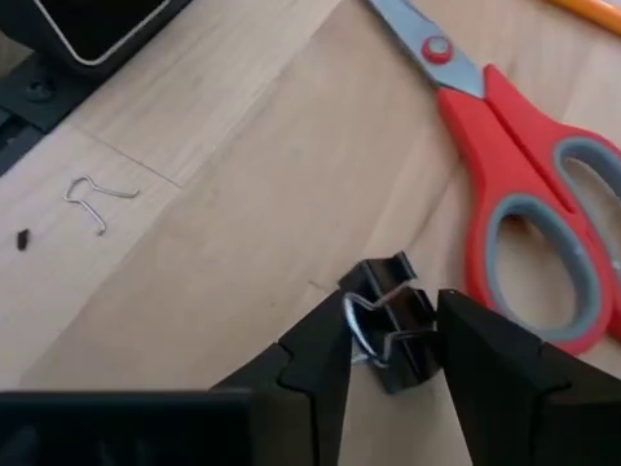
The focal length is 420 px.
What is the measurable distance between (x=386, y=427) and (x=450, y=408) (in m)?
0.018

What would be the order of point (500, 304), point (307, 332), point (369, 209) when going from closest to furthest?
1. point (307, 332)
2. point (500, 304)
3. point (369, 209)

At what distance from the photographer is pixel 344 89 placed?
141 mm

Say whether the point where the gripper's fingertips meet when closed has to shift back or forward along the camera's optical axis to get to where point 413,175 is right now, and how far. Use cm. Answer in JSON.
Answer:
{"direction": "forward", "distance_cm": 2.2}

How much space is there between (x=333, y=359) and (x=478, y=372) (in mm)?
27

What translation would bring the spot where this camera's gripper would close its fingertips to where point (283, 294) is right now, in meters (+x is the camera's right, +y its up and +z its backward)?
(-0.029, 0.002, -0.008)

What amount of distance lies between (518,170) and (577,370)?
0.076 metres

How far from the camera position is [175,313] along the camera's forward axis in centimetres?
11.3

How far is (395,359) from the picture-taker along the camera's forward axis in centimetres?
10.0

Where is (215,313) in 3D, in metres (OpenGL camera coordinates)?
(-0.025, -0.021, -0.114)

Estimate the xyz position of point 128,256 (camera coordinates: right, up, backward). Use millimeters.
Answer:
(-49, -7, -119)

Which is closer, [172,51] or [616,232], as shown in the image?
[616,232]

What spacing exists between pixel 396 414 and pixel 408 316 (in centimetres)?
2.6

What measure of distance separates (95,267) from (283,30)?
9.9 centimetres

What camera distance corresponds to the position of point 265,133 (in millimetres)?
134

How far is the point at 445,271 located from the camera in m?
0.119

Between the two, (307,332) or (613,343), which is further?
(613,343)

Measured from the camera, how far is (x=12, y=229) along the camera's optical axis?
12.1 centimetres

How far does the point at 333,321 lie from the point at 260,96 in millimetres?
86

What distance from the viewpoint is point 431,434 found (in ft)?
0.338

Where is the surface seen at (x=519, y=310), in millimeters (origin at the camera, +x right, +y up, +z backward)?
(60, -22, -114)

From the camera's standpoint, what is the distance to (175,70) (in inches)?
5.57

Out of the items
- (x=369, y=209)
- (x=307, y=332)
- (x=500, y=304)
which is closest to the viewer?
(x=307, y=332)

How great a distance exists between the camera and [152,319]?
4.44 inches

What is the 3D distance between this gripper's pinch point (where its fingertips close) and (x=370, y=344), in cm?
1.2

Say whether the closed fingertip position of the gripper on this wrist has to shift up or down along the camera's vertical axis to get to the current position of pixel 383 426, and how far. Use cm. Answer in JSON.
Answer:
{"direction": "down", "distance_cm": 3.0}

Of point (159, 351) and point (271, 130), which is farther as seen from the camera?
point (271, 130)
